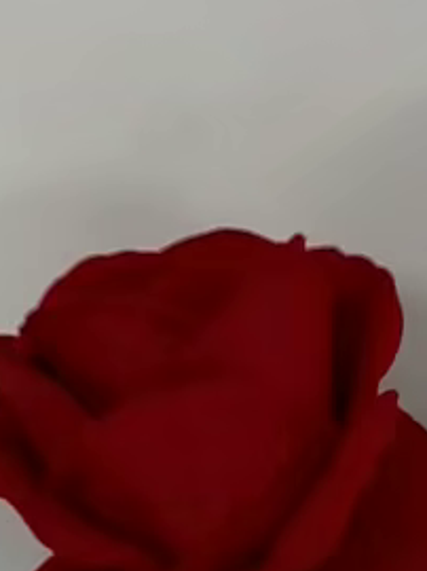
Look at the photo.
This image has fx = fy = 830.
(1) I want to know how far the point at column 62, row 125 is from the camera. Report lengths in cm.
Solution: 19.8 cm.
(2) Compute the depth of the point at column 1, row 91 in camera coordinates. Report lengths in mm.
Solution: 201 mm.
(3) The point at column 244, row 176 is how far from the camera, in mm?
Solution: 194 mm.
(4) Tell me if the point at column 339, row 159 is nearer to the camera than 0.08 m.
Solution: No.
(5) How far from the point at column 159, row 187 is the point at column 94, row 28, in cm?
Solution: 4.1 cm.
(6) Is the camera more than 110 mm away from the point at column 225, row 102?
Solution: Yes.
